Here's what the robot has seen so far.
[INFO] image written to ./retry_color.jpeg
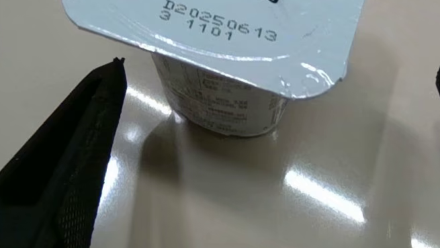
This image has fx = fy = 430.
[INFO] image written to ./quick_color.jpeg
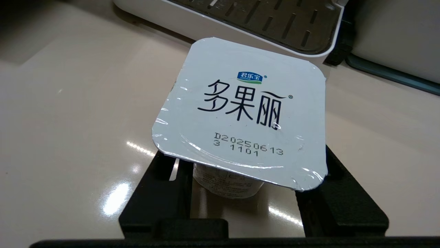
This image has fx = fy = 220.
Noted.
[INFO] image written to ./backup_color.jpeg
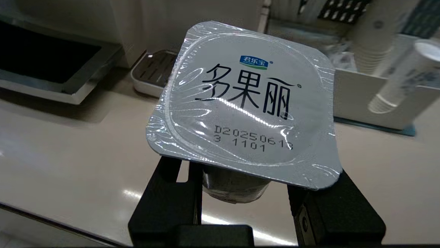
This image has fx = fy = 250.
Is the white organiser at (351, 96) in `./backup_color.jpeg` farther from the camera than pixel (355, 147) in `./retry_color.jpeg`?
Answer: yes
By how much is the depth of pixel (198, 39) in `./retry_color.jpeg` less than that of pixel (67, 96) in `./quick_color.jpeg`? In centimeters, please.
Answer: 6.2 cm
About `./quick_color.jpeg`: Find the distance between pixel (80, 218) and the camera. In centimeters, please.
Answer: 12.2 cm
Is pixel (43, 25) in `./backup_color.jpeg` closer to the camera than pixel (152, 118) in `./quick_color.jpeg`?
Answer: no
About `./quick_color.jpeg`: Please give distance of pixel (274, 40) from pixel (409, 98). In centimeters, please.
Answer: 12.8 cm
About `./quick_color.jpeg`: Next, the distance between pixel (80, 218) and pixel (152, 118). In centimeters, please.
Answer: 7.2 cm
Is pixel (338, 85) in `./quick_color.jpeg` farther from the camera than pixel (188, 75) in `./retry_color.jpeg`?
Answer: yes
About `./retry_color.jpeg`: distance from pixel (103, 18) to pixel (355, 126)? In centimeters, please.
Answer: 9.4 cm
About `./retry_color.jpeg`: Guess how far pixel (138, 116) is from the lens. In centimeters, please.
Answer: 15.5 cm
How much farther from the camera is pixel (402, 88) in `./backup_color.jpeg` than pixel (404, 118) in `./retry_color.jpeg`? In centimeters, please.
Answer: 21.7 cm
